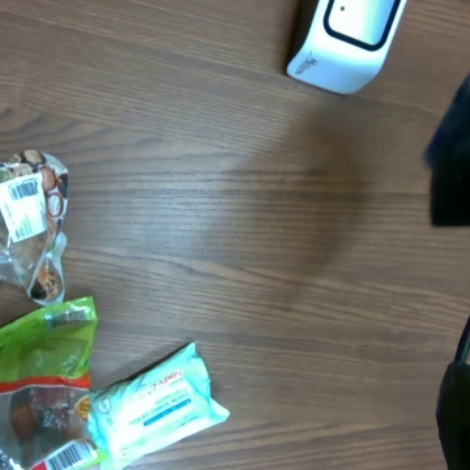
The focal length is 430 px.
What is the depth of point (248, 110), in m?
0.46
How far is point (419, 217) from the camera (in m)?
0.52
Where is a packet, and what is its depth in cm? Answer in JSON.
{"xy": [156, 409], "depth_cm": 40.2}
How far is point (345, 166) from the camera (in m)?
0.49
